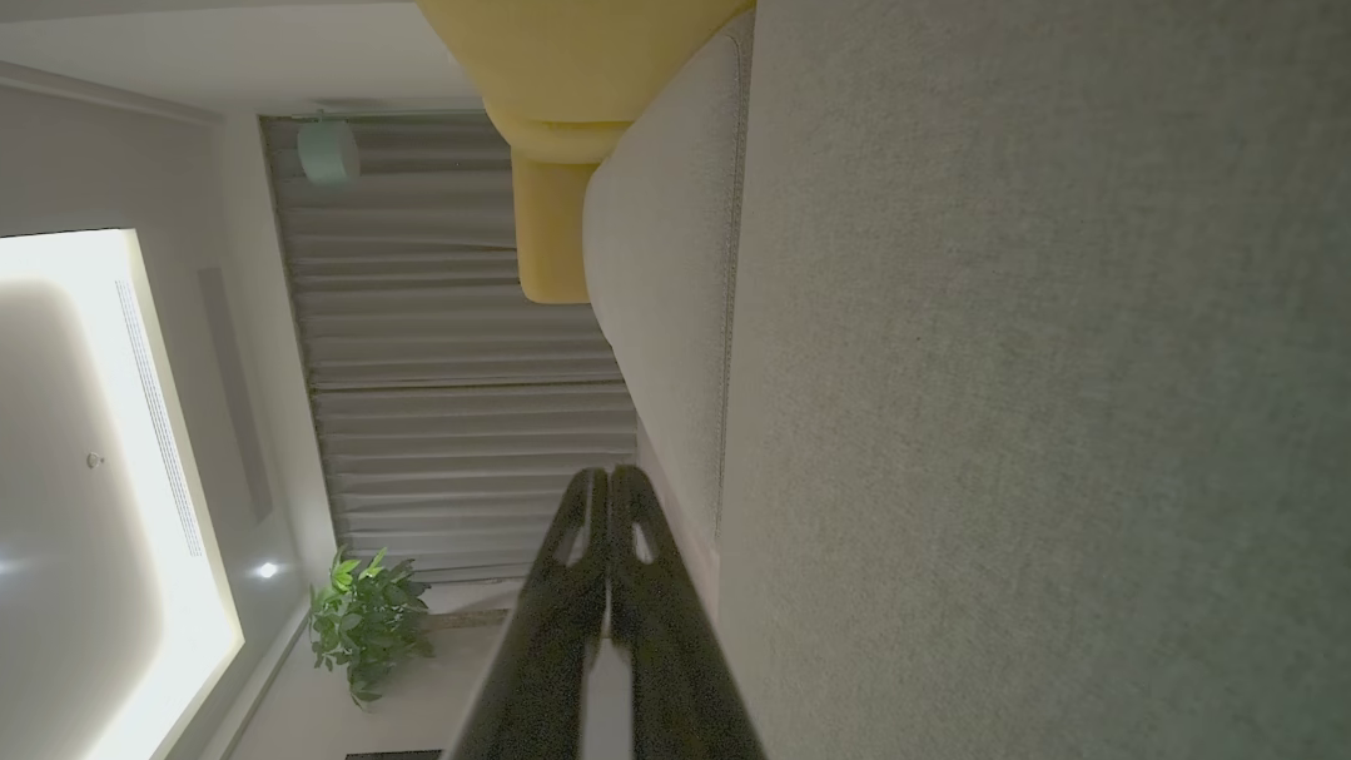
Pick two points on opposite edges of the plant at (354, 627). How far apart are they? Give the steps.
True size ≈ 61.8 cm
Opposite edges: (311, 633), (423, 620)
Size in pixels = √((423 − 311)² + (633 − 620)²) = 113 px
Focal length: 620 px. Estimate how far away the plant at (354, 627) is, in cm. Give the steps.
Distance = focal length × true size ÷ size in pixels = 620 × 61.8 ÷ 113 = 339.1 cm
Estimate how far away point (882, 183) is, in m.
0.206
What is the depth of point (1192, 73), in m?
0.106
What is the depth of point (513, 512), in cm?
429.4
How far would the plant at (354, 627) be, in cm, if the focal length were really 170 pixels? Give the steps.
Distance = focal length × true size ÷ size in pixels = 170 × 61.8 ÷ 113 = 93.0 cm
